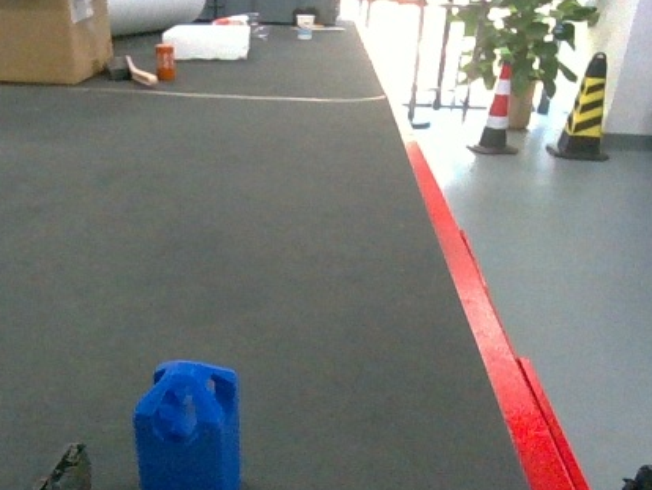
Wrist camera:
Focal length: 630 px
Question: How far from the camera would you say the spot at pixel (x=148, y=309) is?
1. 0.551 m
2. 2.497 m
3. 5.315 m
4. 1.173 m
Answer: 1

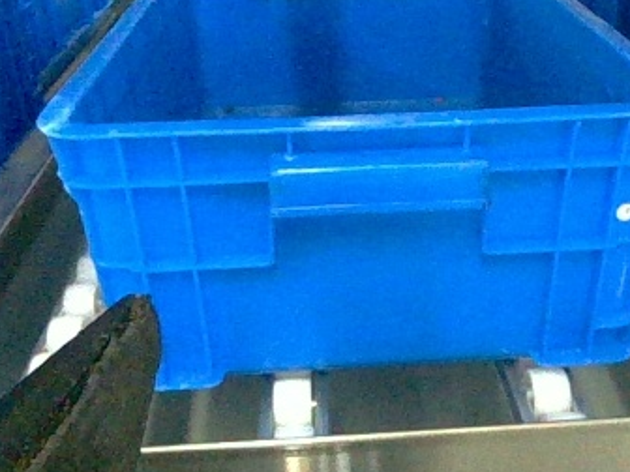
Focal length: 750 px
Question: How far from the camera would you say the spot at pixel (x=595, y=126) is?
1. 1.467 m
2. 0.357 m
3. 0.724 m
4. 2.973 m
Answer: 2

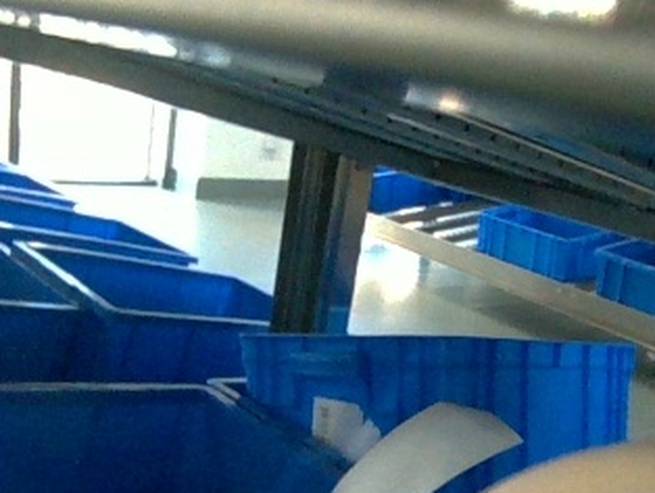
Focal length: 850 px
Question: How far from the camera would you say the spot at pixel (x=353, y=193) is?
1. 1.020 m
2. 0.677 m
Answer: 1

